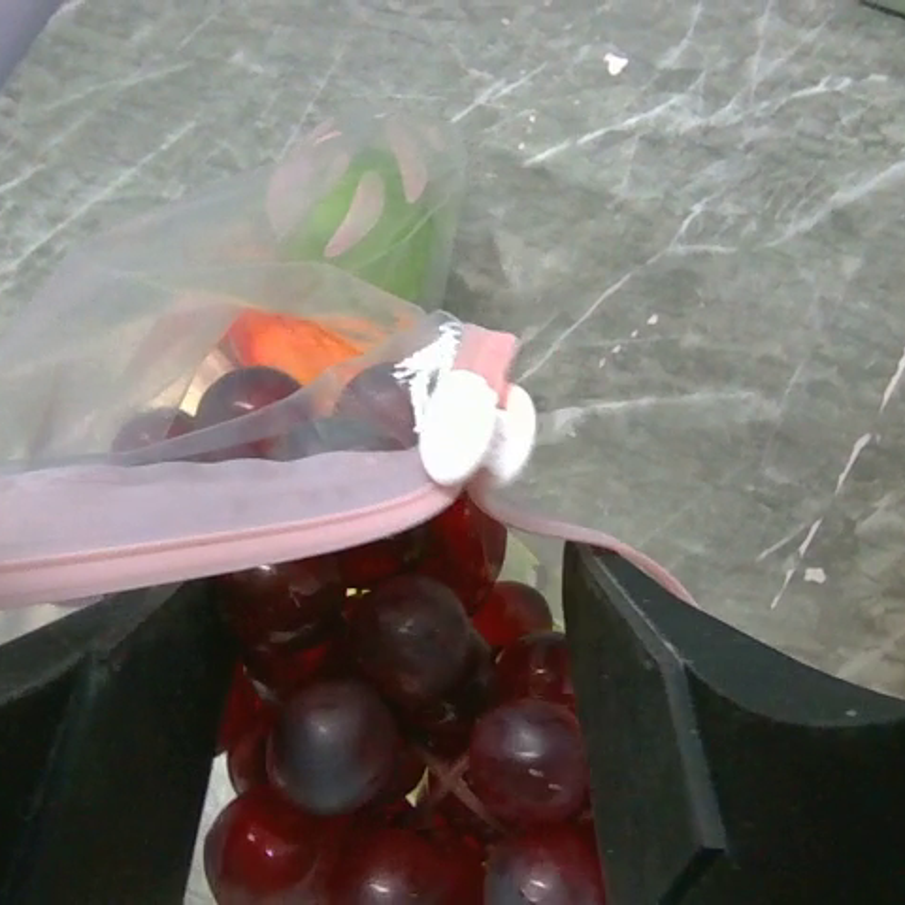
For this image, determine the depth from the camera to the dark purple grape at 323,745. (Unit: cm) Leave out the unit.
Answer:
12.3
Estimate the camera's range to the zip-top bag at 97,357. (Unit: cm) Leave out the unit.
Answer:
42.2
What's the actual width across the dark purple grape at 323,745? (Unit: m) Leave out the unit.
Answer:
0.021
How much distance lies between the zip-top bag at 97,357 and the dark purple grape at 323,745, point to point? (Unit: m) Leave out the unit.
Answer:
0.351
